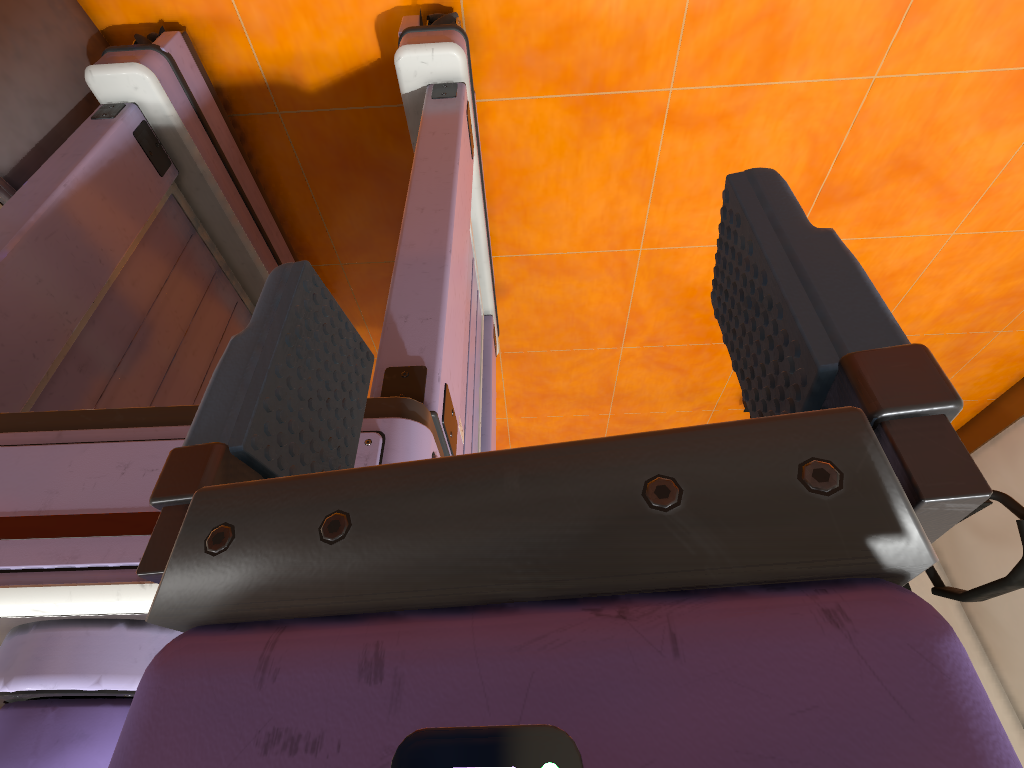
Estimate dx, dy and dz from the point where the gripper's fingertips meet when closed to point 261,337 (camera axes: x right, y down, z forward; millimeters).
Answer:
(-54, 16, -22)

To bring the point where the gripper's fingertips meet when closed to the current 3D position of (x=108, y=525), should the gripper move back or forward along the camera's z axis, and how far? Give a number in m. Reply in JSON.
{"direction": "forward", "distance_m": 0.202}

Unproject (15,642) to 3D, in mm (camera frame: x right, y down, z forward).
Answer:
(-314, 163, 323)

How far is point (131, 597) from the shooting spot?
307mm

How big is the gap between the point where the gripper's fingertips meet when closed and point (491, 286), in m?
1.010

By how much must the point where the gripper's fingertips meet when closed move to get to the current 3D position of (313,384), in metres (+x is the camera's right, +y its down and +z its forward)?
(-0.047, 0.026, -0.013)

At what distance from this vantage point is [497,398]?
70.82 inches

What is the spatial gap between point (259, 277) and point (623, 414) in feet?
4.243

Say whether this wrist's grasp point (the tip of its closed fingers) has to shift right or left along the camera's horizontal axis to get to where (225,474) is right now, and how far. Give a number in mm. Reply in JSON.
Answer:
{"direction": "left", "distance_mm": 52}

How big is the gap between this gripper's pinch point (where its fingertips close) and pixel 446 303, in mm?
378

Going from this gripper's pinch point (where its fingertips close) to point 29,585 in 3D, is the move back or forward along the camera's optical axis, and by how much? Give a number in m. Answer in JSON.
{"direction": "forward", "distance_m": 0.183}

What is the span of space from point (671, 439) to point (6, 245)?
2.657ft

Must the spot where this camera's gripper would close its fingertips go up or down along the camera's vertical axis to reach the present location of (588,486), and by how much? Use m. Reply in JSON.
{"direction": "down", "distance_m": 0.039}

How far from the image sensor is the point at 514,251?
1280 millimetres

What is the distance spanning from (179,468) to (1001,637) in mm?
2725

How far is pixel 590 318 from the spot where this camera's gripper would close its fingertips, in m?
1.378

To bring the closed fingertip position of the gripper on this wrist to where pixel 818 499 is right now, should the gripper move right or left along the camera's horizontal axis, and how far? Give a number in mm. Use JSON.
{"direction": "right", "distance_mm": 33}

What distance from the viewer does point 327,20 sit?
0.876 metres

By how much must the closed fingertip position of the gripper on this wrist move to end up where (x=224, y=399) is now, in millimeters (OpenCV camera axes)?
(-57, 29, -31)

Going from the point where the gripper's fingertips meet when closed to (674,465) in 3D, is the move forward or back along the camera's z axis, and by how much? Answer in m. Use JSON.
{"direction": "back", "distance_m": 0.065}
